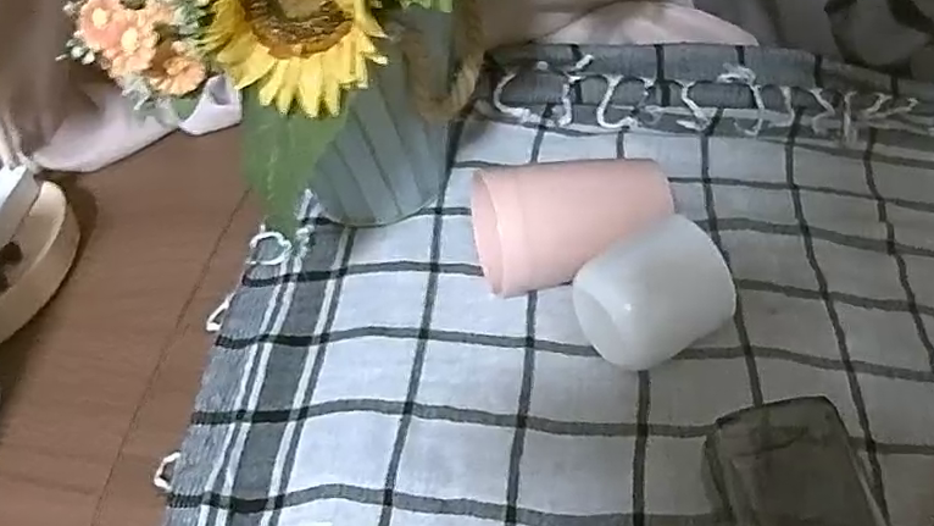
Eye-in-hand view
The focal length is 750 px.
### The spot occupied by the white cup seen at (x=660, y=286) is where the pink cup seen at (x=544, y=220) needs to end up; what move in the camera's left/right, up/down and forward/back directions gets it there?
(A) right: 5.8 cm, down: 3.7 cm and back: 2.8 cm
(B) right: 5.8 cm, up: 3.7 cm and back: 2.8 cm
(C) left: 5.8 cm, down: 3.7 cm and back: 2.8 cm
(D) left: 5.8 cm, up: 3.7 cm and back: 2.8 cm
A

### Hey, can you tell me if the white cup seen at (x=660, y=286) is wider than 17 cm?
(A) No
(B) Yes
A

